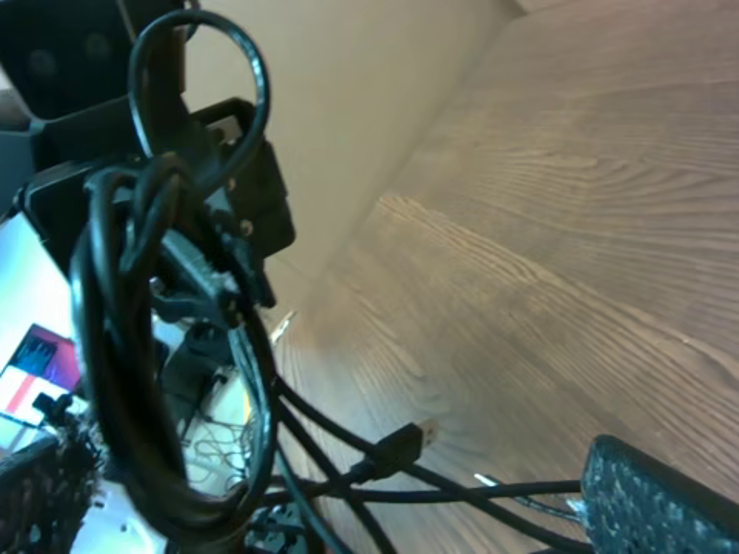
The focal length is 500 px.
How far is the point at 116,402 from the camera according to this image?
9.1 cm

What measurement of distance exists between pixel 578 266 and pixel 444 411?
18.4 cm

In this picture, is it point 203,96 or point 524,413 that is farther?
point 203,96

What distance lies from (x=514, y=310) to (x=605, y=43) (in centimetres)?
37.5

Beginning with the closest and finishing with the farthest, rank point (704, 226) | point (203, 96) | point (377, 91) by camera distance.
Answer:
1. point (704, 226)
2. point (203, 96)
3. point (377, 91)

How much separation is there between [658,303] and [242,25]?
0.765m

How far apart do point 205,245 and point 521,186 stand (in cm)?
51.4

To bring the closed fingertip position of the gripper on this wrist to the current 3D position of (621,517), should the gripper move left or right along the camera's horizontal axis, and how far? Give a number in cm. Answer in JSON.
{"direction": "right", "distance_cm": 4.7}

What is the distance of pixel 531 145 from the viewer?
62.9cm

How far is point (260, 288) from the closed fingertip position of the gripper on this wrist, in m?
0.066

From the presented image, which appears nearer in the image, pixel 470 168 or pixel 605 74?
pixel 605 74

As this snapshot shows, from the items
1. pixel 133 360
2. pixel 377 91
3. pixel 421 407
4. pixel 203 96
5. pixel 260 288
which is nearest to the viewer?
pixel 133 360

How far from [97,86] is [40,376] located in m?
2.963

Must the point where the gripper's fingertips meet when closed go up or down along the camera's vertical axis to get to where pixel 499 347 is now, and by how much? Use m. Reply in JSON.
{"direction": "down", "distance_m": 0.032}

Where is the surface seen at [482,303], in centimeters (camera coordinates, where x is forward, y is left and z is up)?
(53.5, -11.9, -2.8)

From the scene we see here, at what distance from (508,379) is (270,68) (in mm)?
680

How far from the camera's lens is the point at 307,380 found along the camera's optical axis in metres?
0.774

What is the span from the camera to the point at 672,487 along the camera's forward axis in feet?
0.241

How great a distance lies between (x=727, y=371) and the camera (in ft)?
1.020

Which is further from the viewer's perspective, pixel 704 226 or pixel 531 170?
pixel 531 170

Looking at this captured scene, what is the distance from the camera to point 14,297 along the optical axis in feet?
9.101

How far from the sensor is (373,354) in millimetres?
658

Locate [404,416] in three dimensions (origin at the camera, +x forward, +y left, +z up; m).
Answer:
(0.536, -0.036, -0.148)

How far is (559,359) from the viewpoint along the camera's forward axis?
415 mm

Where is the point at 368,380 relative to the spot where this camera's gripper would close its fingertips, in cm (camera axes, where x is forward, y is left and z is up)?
(53.4, -0.3, -9.6)

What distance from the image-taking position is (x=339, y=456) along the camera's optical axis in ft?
1.943

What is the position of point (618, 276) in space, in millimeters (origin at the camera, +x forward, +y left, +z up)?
(413, -201, 1)
